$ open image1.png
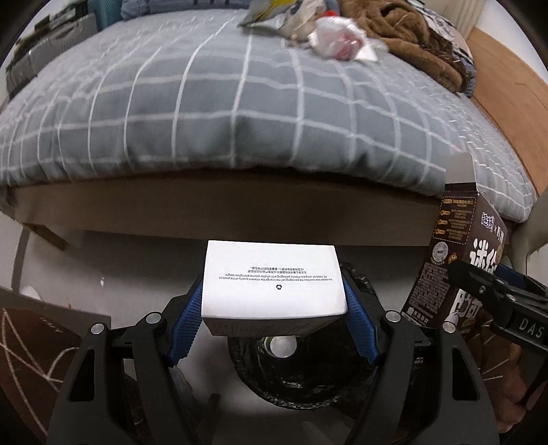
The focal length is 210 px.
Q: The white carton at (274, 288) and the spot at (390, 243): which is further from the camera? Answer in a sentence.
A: Of the white carton at (274, 288) and the spot at (390, 243), the camera is farther from the spot at (390, 243).
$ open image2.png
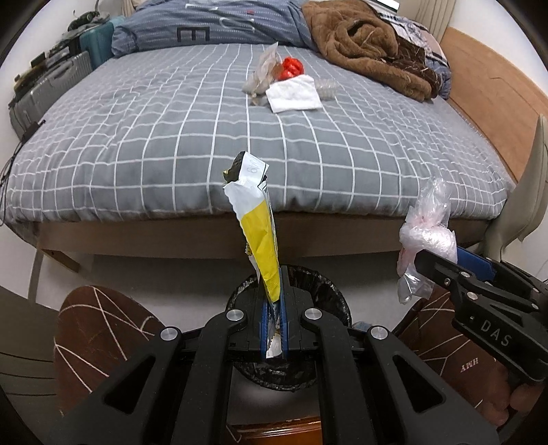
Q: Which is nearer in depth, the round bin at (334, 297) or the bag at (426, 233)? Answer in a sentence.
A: In this photo, of the round bin at (334, 297) and the bag at (426, 233), the one closer to the camera is the bag.
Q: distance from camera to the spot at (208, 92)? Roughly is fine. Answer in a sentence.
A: The spot at (208, 92) has a depth from the camera of 34 cm.
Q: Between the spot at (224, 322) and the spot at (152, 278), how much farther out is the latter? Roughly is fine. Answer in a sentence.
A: The extra depth of the spot at (152, 278) over the spot at (224, 322) is 58 cm.
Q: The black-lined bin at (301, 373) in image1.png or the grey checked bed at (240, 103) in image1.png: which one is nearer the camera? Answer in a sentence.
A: Between the grey checked bed at (240, 103) in image1.png and the black-lined bin at (301, 373) in image1.png, the nearer to the camera turns out to be the grey checked bed.
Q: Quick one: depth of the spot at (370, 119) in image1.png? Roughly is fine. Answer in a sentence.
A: The spot at (370, 119) in image1.png lies at roughly 16 cm from the camera.
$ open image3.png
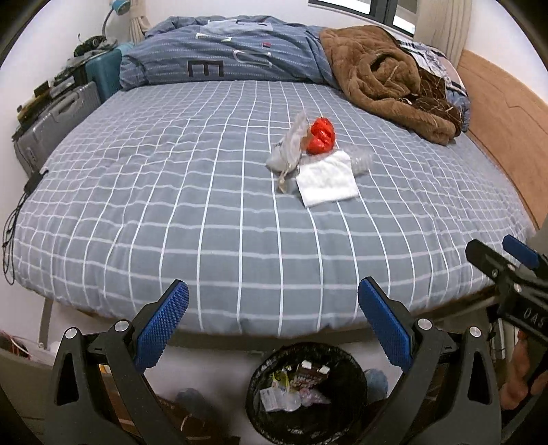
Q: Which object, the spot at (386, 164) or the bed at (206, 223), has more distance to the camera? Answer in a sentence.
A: Between the bed at (206, 223) and the spot at (386, 164), the one that lies farther from the camera is the spot at (386, 164).
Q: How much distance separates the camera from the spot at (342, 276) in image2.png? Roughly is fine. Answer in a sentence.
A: In camera coordinates, the spot at (342, 276) in image2.png has a depth of 74 cm.
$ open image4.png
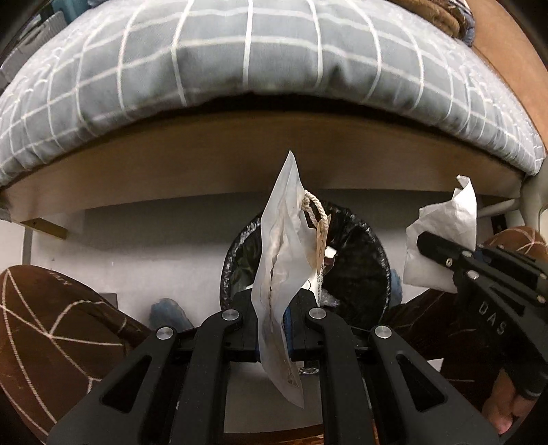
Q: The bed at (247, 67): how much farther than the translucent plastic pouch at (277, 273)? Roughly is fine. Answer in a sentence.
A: Relative to the camera, the bed at (247, 67) is deeper than the translucent plastic pouch at (277, 273) by 3 cm.
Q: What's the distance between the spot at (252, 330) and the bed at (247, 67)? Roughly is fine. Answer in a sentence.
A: The Euclidean distance from the spot at (252, 330) to the bed at (247, 67) measures 14 cm.
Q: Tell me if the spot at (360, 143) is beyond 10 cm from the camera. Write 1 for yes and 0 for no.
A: 1
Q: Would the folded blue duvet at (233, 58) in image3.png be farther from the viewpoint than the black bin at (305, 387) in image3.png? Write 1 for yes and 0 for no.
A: 1
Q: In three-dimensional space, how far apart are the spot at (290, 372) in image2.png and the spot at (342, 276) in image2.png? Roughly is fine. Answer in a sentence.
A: A string stretched from the spot at (290, 372) in image2.png to the spot at (342, 276) in image2.png would measure 43 cm.
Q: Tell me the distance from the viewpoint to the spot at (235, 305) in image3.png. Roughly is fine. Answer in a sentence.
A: The distance between the lens and the spot at (235, 305) in image3.png is 23 cm.
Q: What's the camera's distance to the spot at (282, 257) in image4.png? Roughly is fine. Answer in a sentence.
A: The spot at (282, 257) in image4.png appears at a camera distance of 8 cm.
